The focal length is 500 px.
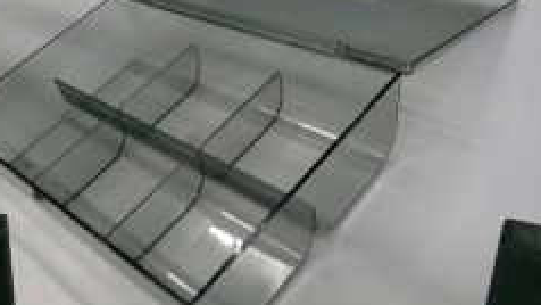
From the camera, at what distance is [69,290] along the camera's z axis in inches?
8.08

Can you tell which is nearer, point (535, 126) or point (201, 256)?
point (201, 256)

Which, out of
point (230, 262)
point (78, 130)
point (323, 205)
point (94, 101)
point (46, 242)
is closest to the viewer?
point (230, 262)

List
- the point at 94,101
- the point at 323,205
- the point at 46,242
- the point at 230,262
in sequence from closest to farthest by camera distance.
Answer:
the point at 230,262, the point at 323,205, the point at 46,242, the point at 94,101

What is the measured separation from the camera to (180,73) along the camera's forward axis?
27.5cm

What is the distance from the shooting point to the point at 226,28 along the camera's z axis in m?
0.248

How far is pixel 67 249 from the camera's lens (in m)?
0.222

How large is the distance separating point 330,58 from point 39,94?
166mm

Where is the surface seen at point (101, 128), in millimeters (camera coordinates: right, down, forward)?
(-95, -14, 269)

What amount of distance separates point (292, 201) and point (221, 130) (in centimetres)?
7.2

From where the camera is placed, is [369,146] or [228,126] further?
[228,126]

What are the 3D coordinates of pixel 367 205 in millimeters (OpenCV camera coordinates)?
(40, 23, 215)

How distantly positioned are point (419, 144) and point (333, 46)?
6.0cm

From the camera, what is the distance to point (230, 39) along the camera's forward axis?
0.826 feet

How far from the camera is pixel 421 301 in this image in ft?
0.599

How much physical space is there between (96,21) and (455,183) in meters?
0.209

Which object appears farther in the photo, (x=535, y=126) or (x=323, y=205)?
(x=535, y=126)

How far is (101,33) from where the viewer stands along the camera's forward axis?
0.950ft

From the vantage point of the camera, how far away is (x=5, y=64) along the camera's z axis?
35.1 centimetres

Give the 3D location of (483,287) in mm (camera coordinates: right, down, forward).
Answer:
(74, 48, 183)

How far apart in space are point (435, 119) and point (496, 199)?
0.165ft

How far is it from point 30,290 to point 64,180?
6.5cm

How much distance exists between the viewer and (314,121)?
0.248 metres
